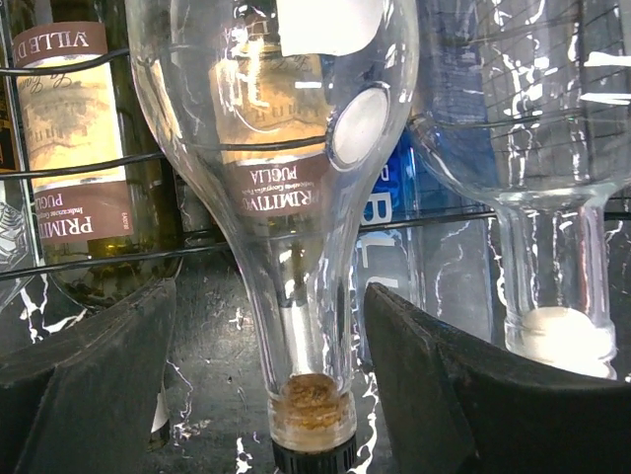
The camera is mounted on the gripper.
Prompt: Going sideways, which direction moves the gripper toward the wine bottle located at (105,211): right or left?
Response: left

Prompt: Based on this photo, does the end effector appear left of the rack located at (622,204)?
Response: yep

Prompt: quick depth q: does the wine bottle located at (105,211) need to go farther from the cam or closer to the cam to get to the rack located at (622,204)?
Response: farther

